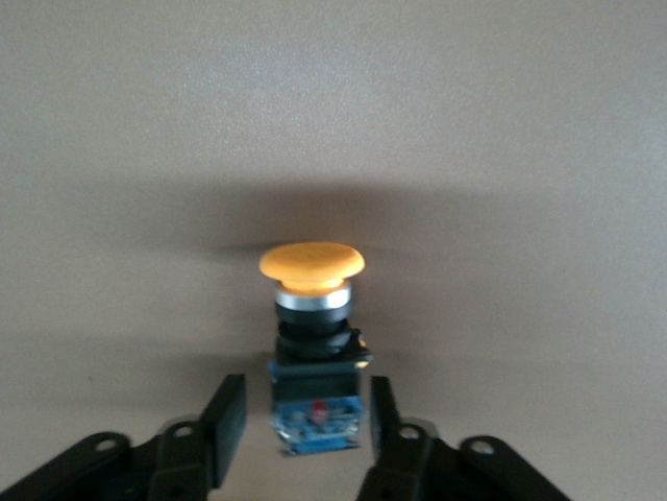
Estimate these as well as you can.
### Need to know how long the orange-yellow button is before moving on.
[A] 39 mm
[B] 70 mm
[A]

